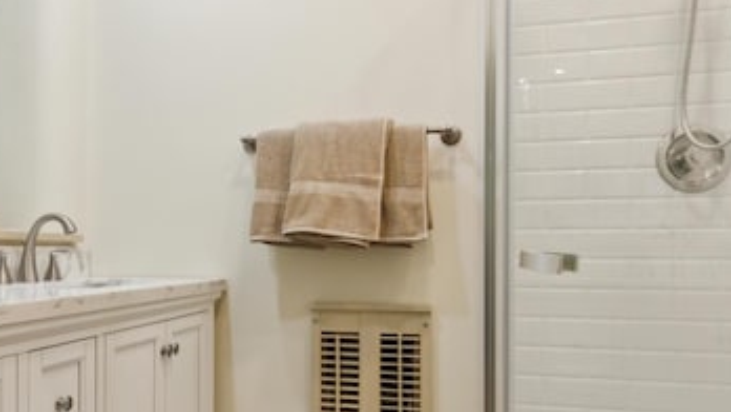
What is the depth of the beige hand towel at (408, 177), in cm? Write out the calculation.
Edges: (405, 125), (405, 245)
Real size ≈ 33.0 cm
Size in the image = 245 − 125 = 120 px
Focal length ≈ 640 px
Depth = focal length × real size / size in the image = 640 × 33.0 / 120 = 176.0 cm
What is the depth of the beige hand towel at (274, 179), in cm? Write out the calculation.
Edges: (274, 130), (267, 242)
Real size ≈ 32.7 cm
Size in the image = √((274 − 267)² + (242 − 130)²) = 112 px
Depth = focal length × real size / size in the image = 640 × 32.7 / 112 = 186.9 cm
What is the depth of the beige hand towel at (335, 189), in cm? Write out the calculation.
Edges: (335, 122), (335, 242)
Real size ≈ 32.9 cm
Size in the image = 242 − 122 = 120 px
Depth = focal length × real size / size in the image = 640 × 32.9 / 120 = 175.5 cm
